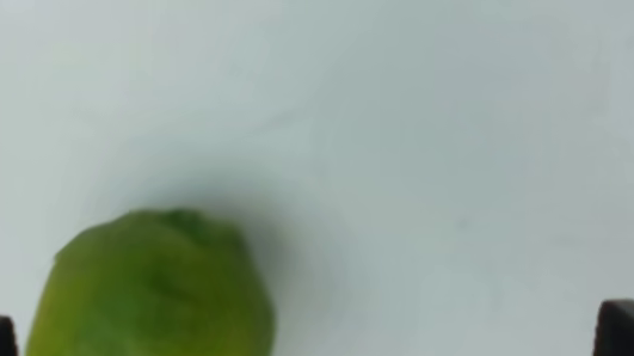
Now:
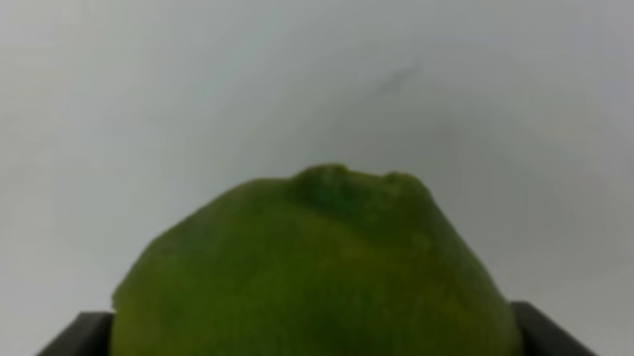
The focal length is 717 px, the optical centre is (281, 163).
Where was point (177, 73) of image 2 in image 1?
[110, 64]
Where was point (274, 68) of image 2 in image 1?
[193, 75]
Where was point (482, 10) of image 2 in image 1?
[371, 59]
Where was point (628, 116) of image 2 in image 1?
[475, 167]
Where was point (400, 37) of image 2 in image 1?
[301, 69]
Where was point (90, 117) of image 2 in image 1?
[28, 88]
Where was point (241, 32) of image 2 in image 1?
[170, 40]
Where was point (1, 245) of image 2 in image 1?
out of view
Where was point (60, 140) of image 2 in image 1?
out of view
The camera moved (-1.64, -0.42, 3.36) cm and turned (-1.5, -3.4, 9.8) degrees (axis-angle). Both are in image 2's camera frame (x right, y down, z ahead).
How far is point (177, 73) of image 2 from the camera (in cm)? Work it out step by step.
In image 1: (110, 64)
Lens distortion: small
Without the rotation = (110, 64) rotated by (1.5, 3.4, -9.8) degrees = (138, 73)
Parallax in x = 138 − 177 = -39 px
Pixels from centre = 138 − 281 = -143 px
Depth = (focal length × move right − pixels from centre × move ahead) ÷ parallax = (717 × (-1.64) − (-143) × 3.36) ÷ (-39) = (-1175.88 − (-480.48)) ÷ (-39) = -695.4 ÷ (-39) = 17.8 cm
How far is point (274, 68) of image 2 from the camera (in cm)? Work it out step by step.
In image 1: (193, 75)
Lens distortion: small
Without the rotation = (193, 75) rotated by (1.5, 3.4, -9.8) degrees = (220, 69)
Parallax in x = 220 − 274 = -54 px
Pixels from centre = 220 − 281 = -61 px
Depth = (focal length × move right − pixels from centre × move ahead) ÷ parallax = (717 × (-1.64) − (-61) × 3.36) ÷ (-54) = (-1175.88 − (-204.96)) ÷ (-54) = -970.92 ÷ (-54) = 18.0 cm
